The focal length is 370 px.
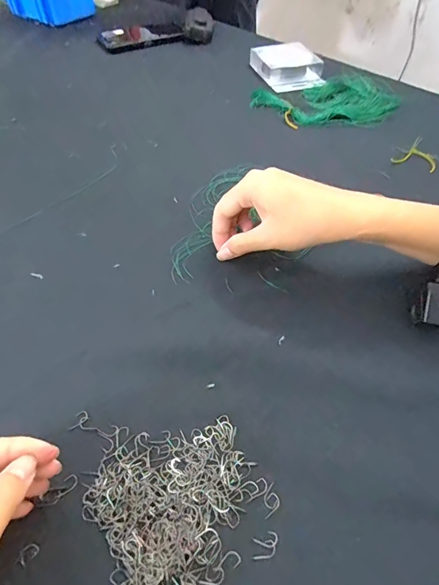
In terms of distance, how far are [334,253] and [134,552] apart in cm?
23.8

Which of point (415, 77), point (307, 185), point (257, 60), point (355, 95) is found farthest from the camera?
point (415, 77)

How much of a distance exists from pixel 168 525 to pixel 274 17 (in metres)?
1.74

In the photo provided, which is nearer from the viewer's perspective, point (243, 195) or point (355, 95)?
point (243, 195)

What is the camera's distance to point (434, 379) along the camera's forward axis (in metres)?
0.26

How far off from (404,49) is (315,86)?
959 mm

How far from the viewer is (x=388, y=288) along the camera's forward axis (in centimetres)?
27.7

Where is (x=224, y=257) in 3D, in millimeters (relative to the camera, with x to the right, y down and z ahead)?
(5, -31, 317)

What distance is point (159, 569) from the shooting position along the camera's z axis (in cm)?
18.7

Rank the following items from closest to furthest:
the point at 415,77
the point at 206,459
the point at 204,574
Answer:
1. the point at 204,574
2. the point at 206,459
3. the point at 415,77

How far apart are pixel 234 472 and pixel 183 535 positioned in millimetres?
42

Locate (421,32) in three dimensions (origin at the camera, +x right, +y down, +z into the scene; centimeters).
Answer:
(62.0, -79.9, 112.3)

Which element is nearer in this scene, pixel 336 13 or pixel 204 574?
pixel 204 574

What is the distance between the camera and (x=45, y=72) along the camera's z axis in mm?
579

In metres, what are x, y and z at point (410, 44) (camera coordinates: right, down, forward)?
(0.615, -0.799, 1.174)

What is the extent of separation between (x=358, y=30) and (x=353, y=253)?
1.37 meters

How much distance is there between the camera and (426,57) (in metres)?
1.17

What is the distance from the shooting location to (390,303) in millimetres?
276

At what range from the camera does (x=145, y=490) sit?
20.9cm

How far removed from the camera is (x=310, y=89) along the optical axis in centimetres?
53.0

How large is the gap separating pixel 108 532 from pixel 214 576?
6.0cm

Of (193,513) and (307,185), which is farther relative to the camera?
(307,185)

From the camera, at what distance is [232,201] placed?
0.29m
